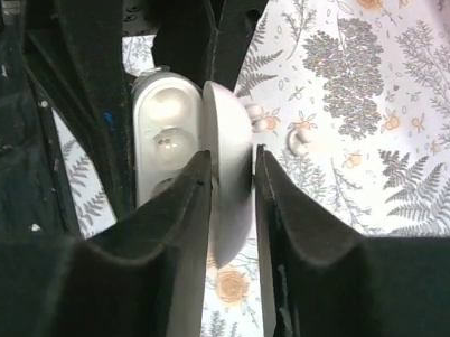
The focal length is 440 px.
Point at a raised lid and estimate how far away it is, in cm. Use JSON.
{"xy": [232, 123], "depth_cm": 13.4}
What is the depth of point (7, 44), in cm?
42.1
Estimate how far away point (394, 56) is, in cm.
47.3
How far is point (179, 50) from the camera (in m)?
0.171
